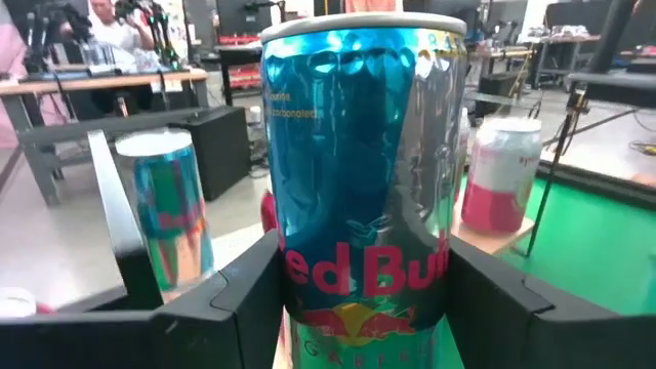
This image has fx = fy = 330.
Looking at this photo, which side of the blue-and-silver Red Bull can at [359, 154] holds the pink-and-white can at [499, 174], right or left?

Right

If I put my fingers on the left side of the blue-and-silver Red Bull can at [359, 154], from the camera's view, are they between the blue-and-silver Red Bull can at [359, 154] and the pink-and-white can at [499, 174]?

No

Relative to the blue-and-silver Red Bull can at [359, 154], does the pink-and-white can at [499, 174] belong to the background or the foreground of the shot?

The background

